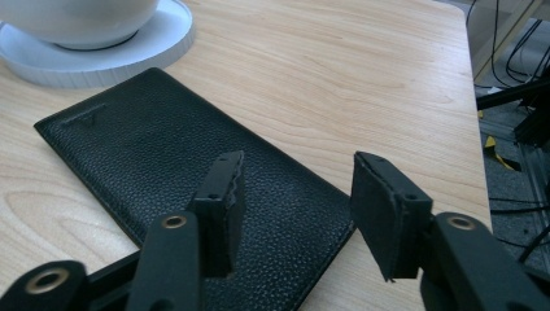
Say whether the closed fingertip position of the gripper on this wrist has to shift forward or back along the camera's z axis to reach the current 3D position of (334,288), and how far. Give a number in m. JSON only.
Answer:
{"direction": "forward", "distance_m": 0.026}

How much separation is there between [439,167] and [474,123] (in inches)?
2.69

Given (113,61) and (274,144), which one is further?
(113,61)

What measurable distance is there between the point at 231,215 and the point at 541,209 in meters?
1.219

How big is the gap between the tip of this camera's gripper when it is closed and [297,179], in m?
0.055

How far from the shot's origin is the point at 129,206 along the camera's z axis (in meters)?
0.148

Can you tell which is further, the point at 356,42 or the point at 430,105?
the point at 356,42

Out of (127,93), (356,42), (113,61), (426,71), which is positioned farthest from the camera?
(356,42)

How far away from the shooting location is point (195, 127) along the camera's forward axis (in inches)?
7.30

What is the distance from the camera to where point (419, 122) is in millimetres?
224

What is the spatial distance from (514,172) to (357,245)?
116.9 cm

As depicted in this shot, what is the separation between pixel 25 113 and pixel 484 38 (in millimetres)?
1499

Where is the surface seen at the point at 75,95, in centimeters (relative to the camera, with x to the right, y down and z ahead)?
(-15.5, -4.7, 21.9)

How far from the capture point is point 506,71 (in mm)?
1273

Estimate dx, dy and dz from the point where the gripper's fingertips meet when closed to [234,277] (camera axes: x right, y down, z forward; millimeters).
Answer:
(-26, 47, 11)

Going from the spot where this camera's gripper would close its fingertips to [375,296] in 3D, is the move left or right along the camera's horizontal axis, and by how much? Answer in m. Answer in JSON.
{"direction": "right", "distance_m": 0.041}

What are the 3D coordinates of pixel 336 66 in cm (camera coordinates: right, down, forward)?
(5.9, -8.4, 26.8)

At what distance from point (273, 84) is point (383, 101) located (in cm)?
9.5

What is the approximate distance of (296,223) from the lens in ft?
0.489

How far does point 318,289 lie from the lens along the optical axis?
0.138 m

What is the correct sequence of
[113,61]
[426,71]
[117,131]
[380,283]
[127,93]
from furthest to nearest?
[426,71] > [113,61] > [127,93] > [117,131] > [380,283]

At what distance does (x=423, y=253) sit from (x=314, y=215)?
0.083 metres

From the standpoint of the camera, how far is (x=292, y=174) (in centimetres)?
16.9

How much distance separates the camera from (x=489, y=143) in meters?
1.089

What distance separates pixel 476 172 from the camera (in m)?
0.193

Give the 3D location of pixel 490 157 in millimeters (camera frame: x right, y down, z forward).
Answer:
(804, 8, 1039)

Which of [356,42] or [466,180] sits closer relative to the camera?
[466,180]
